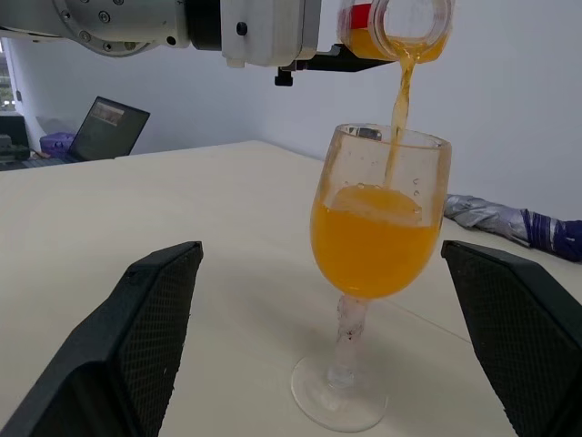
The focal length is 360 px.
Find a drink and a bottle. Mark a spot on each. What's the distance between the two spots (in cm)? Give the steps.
Drink: at (373, 246), depth ≈ 18.0 cm
Bottle: at (378, 29), depth ≈ 17.6 cm
Difference in the image plane ≈ 10.7 cm
Depth difference = 18.0 - 17.6 = 0.4 cm
Distance = sqrt(difference in the image plane^2 + depth difference^2) = sqrt(10.7^2 + 0.4^2) = 10.7 cm
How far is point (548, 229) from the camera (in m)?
0.476
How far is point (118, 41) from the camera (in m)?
0.201
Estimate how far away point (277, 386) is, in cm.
23.5
